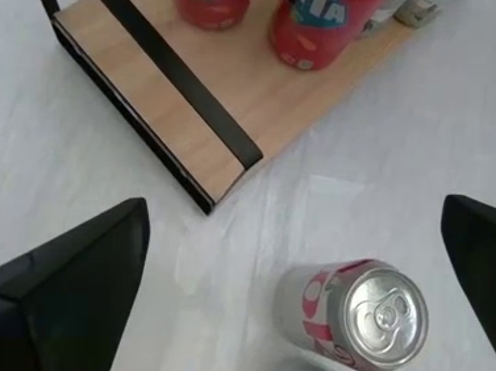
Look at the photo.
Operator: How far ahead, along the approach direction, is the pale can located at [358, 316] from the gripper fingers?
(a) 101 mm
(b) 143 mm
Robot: (a) 101 mm
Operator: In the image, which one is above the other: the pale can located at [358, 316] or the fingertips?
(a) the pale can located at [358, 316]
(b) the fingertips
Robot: (b) the fingertips
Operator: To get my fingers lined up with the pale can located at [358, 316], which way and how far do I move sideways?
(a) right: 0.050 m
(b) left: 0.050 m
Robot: (a) right: 0.050 m
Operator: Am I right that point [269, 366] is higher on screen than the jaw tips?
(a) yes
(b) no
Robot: (b) no
